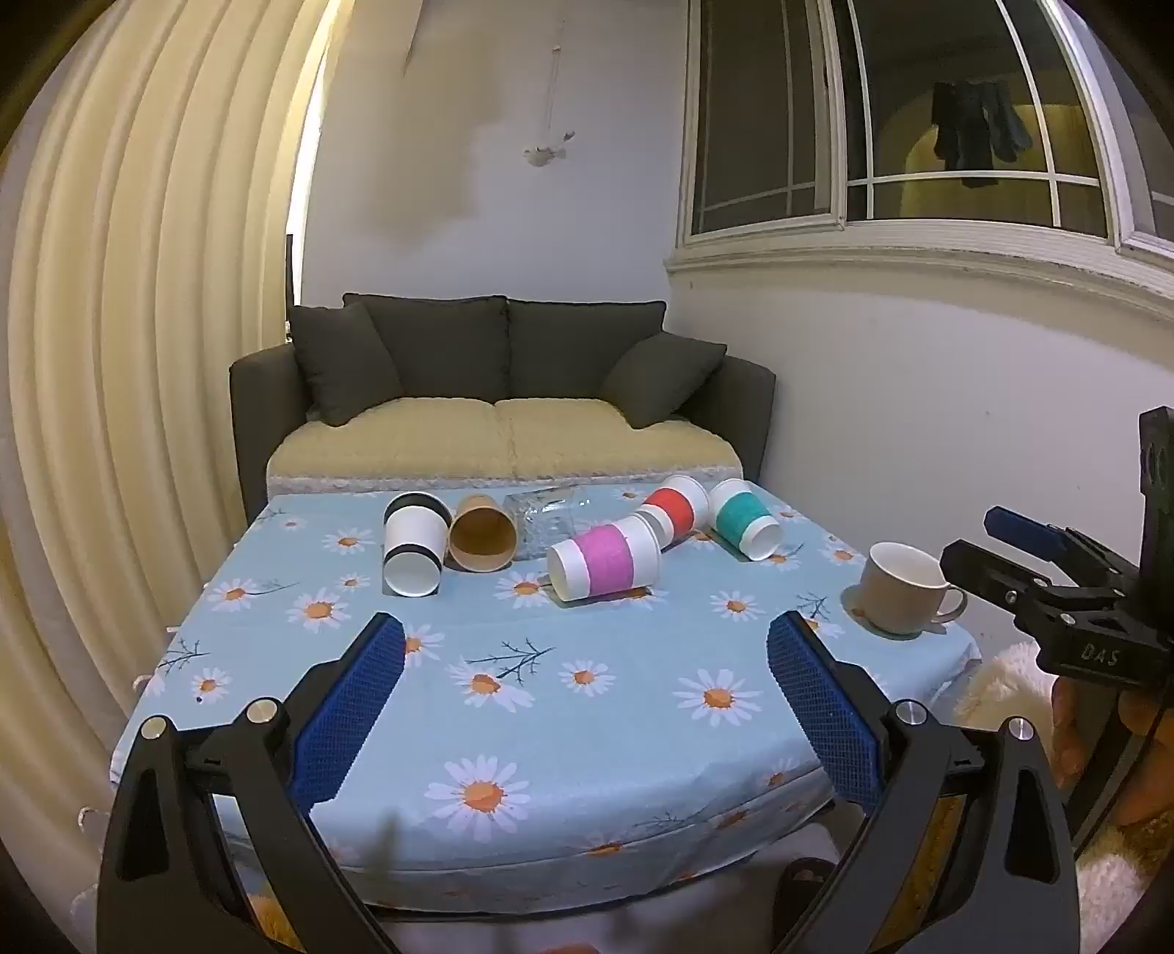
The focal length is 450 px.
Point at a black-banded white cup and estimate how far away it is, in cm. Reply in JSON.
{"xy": [417, 521], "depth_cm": 41.0}
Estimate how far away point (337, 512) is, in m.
0.53
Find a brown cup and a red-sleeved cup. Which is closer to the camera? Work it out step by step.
Brown cup: pixel (483, 538), depth ~ 46.0 cm
Red-sleeved cup: pixel (674, 508), depth ~ 51.5 cm
Depths: 46.0 < 51.5
Closer to the camera: brown cup
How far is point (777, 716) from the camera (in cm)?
28.7
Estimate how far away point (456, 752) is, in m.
0.24
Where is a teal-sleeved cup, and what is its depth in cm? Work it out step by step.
Location: (743, 521)
Edge pixels: (721, 537), (764, 504)
Size in the image = sqrt((764 - 721)**2 + (537 - 504)**2) = 54 px
Real size ~ 6.6 cm
Depth = focal length * real size / size in the image = 450 * 6.6 / 54 = 55.0 cm
